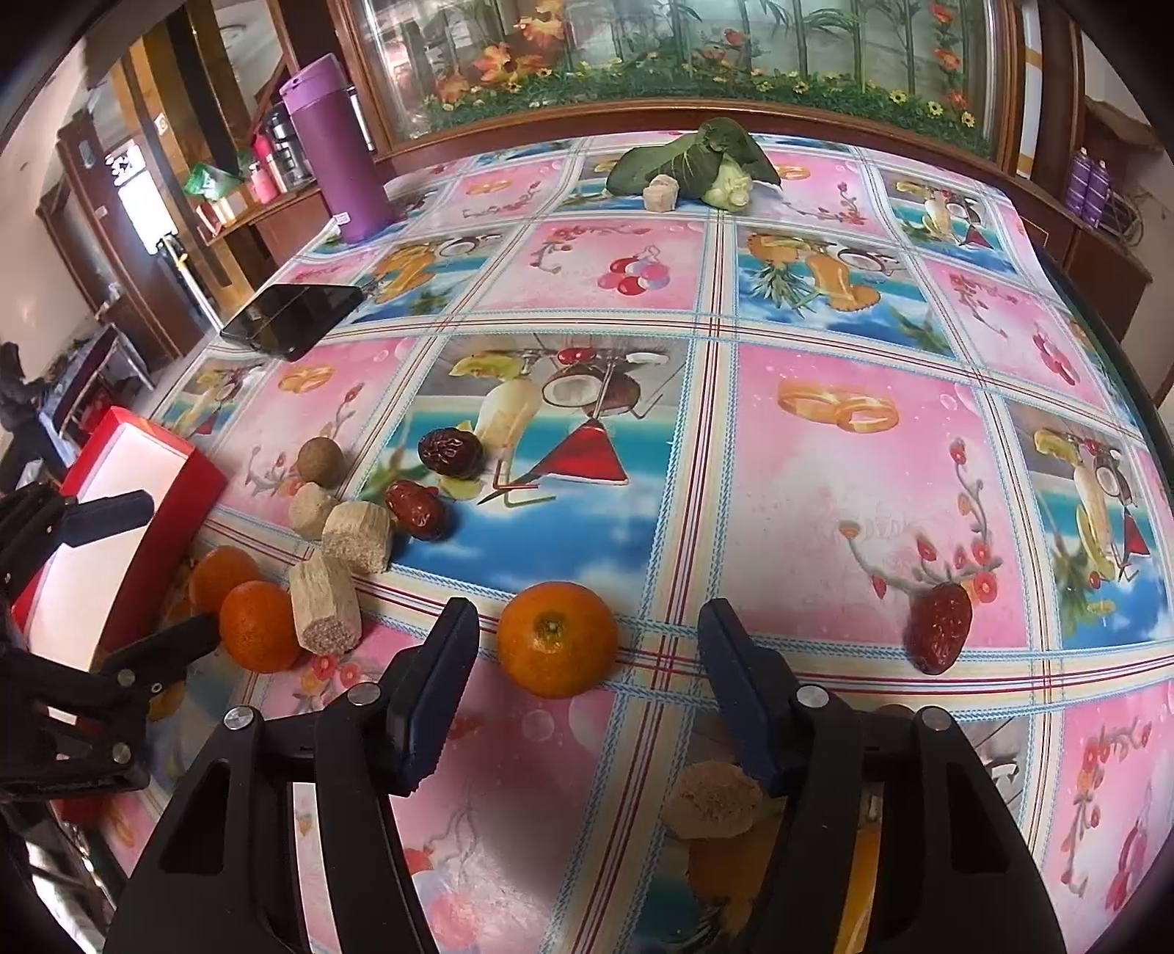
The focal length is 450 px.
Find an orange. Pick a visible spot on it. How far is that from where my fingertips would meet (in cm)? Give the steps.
Where the fingertips would meet: at (587, 614), depth: about 12.9 cm
Orange: at (556, 630), depth: about 10.3 cm
Ahead = object depth - fingertip depth = 10.3 - 12.9 = -2.6 cm
Right of the fingertips: about -0.7 cm
Down from the fingertips: about -0.3 cm
Total distance = sqrt(ahead^2 + right^2 + down^2) = sqrt((-2.6)^2 + (-0.7)^2 + (-0.3)^2) = 2.7 cm
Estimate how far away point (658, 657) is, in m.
0.121
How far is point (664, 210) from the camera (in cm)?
28.6
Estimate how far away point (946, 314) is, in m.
0.188
